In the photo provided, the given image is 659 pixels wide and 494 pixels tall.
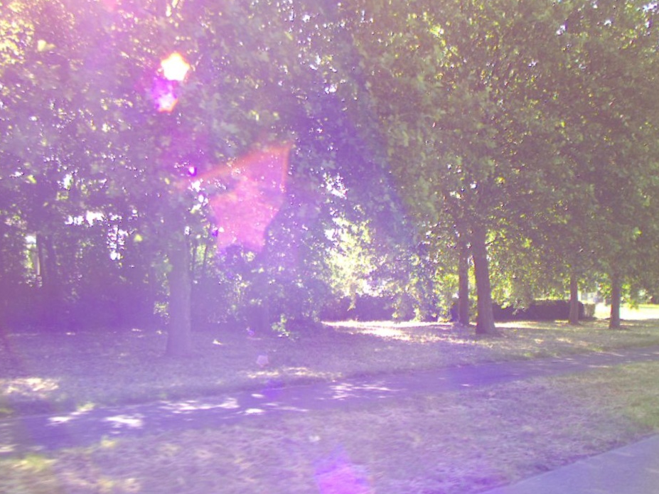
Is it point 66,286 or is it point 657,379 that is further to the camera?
point 66,286

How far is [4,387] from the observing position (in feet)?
36.4

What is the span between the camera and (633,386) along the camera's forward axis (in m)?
12.3

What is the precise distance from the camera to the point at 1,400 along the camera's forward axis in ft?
31.5

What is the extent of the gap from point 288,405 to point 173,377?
3863 mm

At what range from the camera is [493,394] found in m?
11.0

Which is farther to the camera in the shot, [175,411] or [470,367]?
[470,367]

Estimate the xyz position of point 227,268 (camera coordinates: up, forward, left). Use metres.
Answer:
(-0.99, 34.18, 5.05)

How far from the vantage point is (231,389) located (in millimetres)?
11409

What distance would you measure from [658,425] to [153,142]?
7588mm

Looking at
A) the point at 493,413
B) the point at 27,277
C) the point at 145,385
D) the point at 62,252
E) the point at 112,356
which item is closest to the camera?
the point at 493,413

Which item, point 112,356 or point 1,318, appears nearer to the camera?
point 112,356

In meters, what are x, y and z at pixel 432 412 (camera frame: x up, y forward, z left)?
(-2.08, 9.36, -1.33)

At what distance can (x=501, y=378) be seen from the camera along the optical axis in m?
14.0

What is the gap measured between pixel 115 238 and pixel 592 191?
17462 millimetres

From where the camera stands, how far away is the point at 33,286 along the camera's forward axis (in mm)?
28200

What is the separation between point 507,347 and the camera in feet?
69.7

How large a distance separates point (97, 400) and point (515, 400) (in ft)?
19.6

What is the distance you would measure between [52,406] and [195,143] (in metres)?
4.53

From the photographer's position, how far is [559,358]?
739 inches

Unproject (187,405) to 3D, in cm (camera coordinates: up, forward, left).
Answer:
(-218, 980, 203)

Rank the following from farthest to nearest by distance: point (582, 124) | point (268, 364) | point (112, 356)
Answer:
point (582, 124), point (112, 356), point (268, 364)

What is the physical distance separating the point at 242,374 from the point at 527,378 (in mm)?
5236
